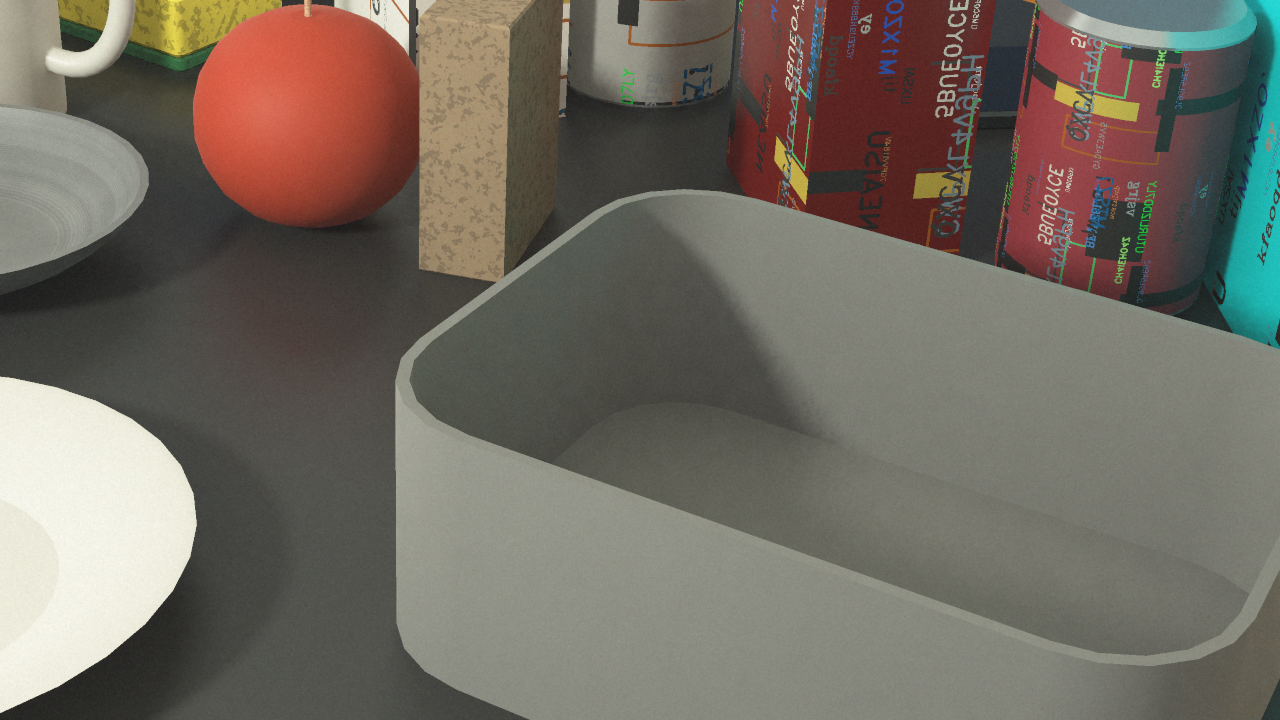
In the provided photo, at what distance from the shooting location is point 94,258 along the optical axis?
2.409ft

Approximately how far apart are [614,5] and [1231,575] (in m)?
0.371

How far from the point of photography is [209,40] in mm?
889

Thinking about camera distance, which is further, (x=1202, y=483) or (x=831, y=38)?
(x=831, y=38)

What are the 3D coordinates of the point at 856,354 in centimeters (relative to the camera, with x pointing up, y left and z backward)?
(0.2, -6.6, -63.1)

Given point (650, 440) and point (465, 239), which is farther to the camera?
point (465, 239)

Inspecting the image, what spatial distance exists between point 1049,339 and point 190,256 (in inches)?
12.34

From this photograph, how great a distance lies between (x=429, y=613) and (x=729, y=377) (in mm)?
158

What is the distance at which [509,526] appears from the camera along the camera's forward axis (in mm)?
507

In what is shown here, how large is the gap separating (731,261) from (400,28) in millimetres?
261

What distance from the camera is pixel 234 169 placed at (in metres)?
0.727

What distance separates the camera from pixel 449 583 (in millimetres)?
526

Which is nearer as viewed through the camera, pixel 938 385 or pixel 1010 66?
pixel 938 385

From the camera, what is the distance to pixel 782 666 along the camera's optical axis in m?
0.483

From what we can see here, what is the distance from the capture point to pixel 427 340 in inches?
21.41

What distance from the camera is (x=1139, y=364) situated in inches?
23.05

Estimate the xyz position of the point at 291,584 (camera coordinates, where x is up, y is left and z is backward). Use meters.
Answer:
(-0.062, 0.097, -0.576)
